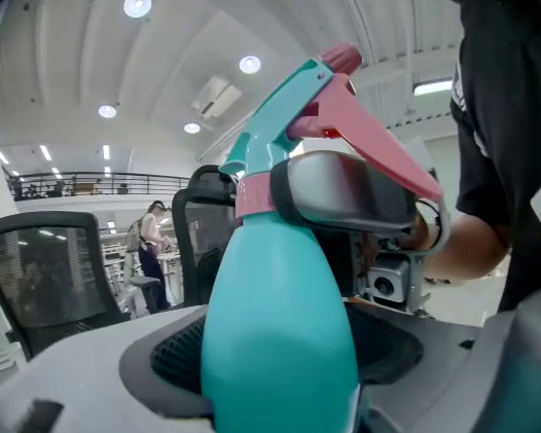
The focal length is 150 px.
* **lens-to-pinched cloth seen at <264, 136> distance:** Can't see any pinched cloth
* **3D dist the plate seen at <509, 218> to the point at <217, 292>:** Plate not found
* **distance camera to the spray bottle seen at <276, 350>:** 4.5 cm
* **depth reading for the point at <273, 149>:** 8.1 cm
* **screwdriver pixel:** Can't see any screwdriver
